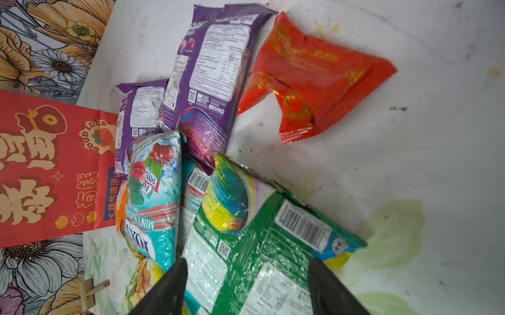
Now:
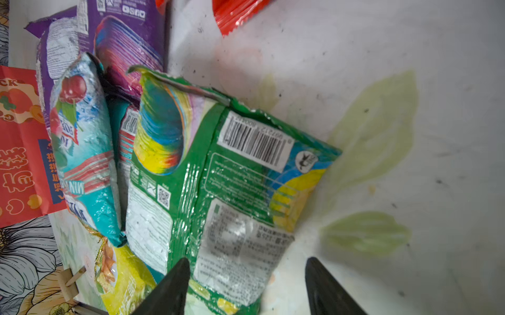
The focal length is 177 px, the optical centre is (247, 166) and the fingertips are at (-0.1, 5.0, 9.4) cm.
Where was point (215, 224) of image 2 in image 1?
[264, 281]
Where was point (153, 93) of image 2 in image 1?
[227, 173]
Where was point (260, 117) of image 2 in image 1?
[308, 209]
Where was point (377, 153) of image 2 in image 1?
[394, 250]
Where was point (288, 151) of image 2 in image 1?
[327, 237]
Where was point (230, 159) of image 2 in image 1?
[283, 235]
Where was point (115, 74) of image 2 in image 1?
[191, 143]
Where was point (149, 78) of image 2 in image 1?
[224, 160]
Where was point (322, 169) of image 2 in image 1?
[350, 252]
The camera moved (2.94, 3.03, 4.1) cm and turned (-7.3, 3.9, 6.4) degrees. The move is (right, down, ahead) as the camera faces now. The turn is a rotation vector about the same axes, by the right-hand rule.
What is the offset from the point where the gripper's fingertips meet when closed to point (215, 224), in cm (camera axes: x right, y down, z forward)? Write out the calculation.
Match in image 1: (264, 281)
Lens distortion: small
With the camera's turn undone = (264, 281) rotated by (7.3, -3.9, -6.4) degrees = (262, 249)
Shift in x = 262 - 215 = 47 px
Pixels from centre = 262 - 247 = 15 px
Depth = (focal length · move right - pixels from centre · move ahead) / shift = (177 · 2.94 - 15 · 4.1) / 47 = (520.38 - 61.5) / 47 = 458.88 / 47 = 9.8 cm
Right of the camera ≈ -1.8 cm
Down from the camera ≈ 3.0 cm
From the fingertips = (right, down, depth) - fingertips = (-1.8, 3.0, 9.8) - (-0.1, 5.0, 9.4) = (-1.7, -2.0, 0.4) cm
Between the fingers? maybe
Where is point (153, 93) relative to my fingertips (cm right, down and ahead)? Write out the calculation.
Match in image 1: (227, 173)
Lens distortion: small
With the camera's turn undone = (227, 173) rotated by (7.3, -3.9, -6.4) degrees = (214, 153)
Shift in x = 214 - 153 = 61 px
Pixels from centre = 214 - 247 = -33 px
Depth = (focal length · move right - pixels from centre · move ahead) / shift = (177 · 2.94 - (-33) · 4.1) / 61 = (520.38 - (-135.3)) / 61 = 655.68 / 61 = 10.7 cm
Right of the camera ≈ -5.7 cm
Down from the camera ≈ -4.1 cm
From the fingertips = (right, down, depth) - fingertips = (-5.7, -4.1, 10.7) - (-0.1, 5.0, 9.4) = (-5.6, -9.1, 1.3) cm
Between the fingers? no
